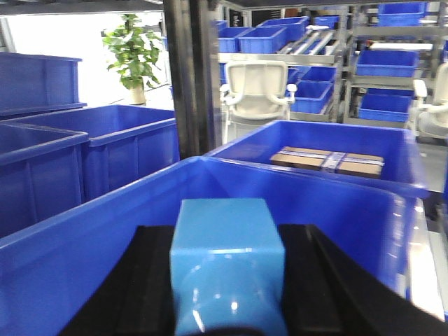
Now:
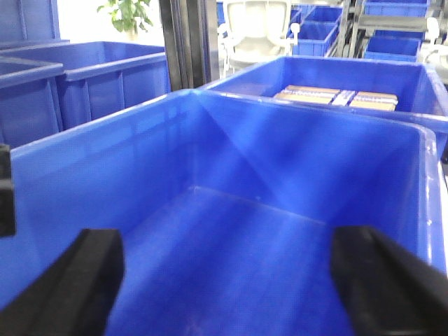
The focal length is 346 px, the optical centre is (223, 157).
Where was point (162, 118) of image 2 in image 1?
[174, 182]
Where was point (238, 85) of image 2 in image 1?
[239, 147]
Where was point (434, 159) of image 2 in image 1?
[402, 223]
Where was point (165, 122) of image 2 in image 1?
[177, 186]
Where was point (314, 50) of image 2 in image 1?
[311, 106]
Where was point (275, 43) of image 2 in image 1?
[274, 102]
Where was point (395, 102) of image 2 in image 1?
[381, 164]
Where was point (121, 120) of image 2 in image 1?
[141, 186]
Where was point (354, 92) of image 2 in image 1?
[344, 154]
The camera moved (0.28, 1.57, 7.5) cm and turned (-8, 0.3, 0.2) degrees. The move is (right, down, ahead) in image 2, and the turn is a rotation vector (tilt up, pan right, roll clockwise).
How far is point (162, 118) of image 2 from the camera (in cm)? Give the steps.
Same point in image 1: (174, 182)
Lens distortion: small
With the camera's turn undone = (174, 182) rotated by (8, -0.3, -0.2) degrees = (172, 134)
Shift in y = 134 − 118 = 16 px
Pixels from centre = 134 − 157 = -23 px
Depth = (focal length × move down − pixels from centre × move ahead) ÷ shift = (346 × 1.57 − (-23) × 7.5) ÷ 16 = (543.22 − (-172.5)) ÷ 16 = 715.72 ÷ 16 = 44.7 cm
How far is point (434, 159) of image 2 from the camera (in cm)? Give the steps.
Same point in image 1: (402, 223)
Lens distortion: small
With the camera's turn undone = (402, 223) rotated by (8, -0.3, -0.2) degrees = (397, 173)
Shift in x = 397 − 434 = -37 px
Pixels from centre = 397 − 223 = 174 px
Depth = (focal length × move right − pixels from centre × move ahead) ÷ shift = (346 × 0.28 − 174 × 7.5) ÷ (-37) = (96.88 − 1305) ÷ (-37) = -1208.12 ÷ (-37) = 32.7 cm
